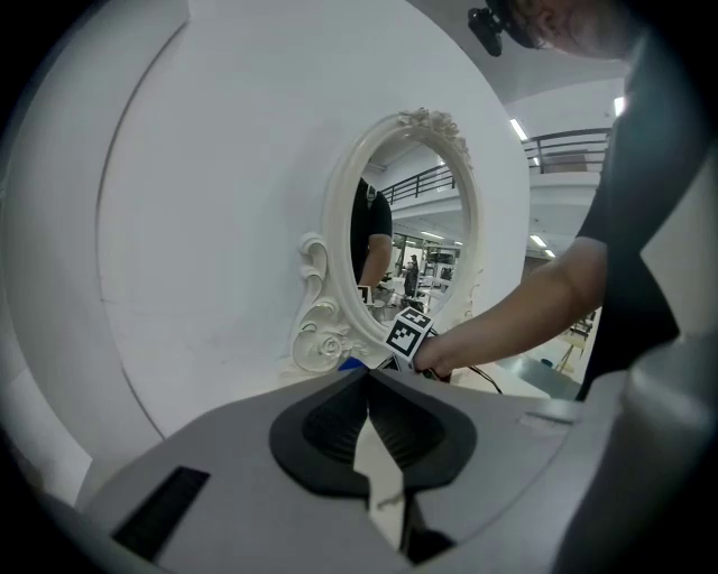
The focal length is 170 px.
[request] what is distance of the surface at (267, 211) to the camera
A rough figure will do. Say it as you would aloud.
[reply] twelve inches
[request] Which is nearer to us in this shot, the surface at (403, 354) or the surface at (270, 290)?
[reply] the surface at (403, 354)
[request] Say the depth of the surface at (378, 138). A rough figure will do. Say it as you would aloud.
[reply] twelve inches
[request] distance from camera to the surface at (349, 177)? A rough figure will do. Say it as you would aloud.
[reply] twelve inches
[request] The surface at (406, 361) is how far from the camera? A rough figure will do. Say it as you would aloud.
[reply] eleven inches
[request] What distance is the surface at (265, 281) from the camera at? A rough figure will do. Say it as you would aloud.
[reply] thirteen inches
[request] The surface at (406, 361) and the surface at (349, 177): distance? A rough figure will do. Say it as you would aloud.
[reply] fifteen inches
